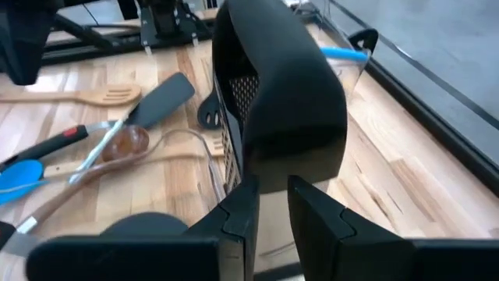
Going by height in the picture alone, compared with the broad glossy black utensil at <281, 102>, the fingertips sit lower.
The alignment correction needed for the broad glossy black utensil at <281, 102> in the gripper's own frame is 0.1 inches right and 1.3 inches up.
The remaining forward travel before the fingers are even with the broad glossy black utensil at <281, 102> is 0.2 inches.
